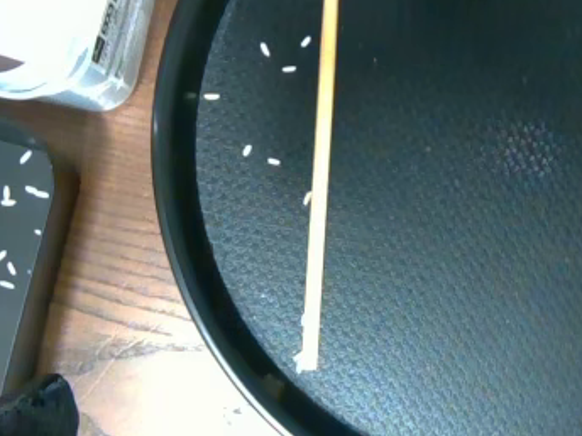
Q: What advance is still needed to bring the fingertips level with the chopstick at (x=307, y=357) (cm)? Use a full sentence.
A: Moving straight along its axis, the tool tip reaches the level of the chopstick at (x=307, y=357) after 13.7 cm.
Q: Operator question: is the chopstick at (x=307, y=357) to the gripper's left in this view?
A: yes
